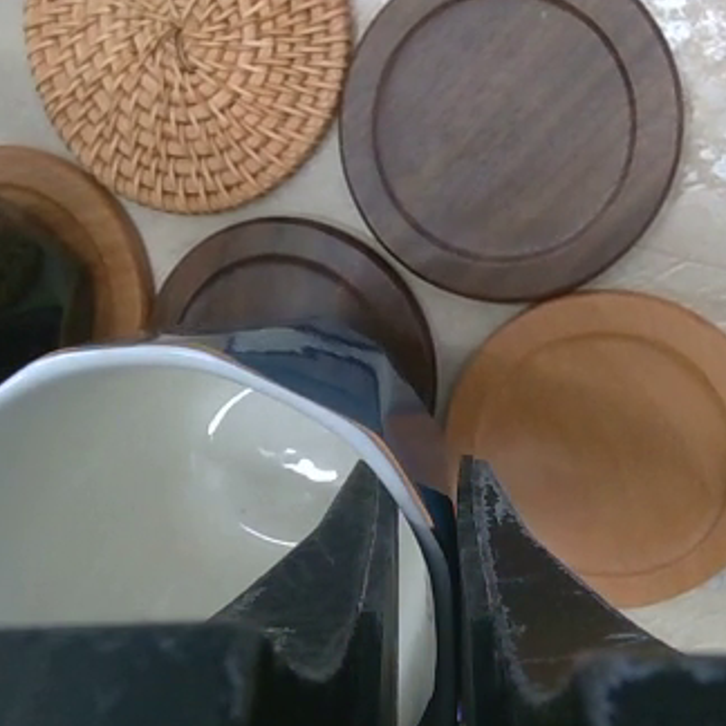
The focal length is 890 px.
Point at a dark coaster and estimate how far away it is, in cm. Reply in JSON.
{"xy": [514, 113], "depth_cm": 22.7}
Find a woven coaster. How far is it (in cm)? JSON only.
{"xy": [184, 14], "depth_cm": 24.0}
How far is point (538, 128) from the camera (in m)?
0.227
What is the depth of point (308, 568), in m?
0.096
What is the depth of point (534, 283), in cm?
23.5
